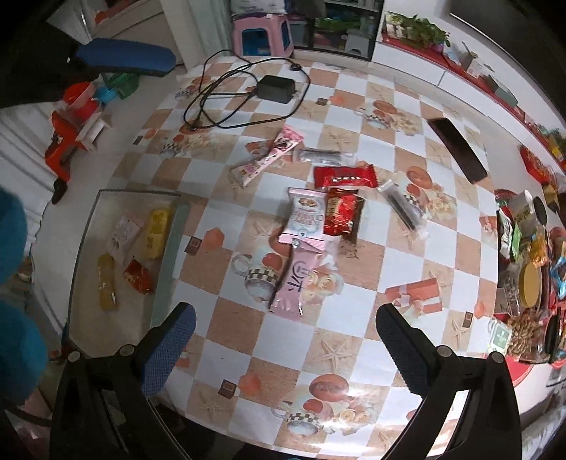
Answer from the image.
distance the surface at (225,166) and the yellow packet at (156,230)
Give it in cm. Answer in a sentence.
It's about 13.0 cm.
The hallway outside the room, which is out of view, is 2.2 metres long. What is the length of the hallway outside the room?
The hallway outside the room is 2.2 metres long.
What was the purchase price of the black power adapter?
The photo does not show what the power adapter cost.
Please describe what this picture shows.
A table with a checked covering holds several snack packets, a smartphone and a black power adapter with its cable, while a bin containing more packets stands to the left and robotic gripper parts appear at the edges.
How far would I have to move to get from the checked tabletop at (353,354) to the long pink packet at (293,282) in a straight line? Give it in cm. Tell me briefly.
Approximately 11.1 cm.
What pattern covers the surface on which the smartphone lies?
Checks with food and cup motifs
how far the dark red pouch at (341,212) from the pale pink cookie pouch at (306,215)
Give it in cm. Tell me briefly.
About 4.0 cm.
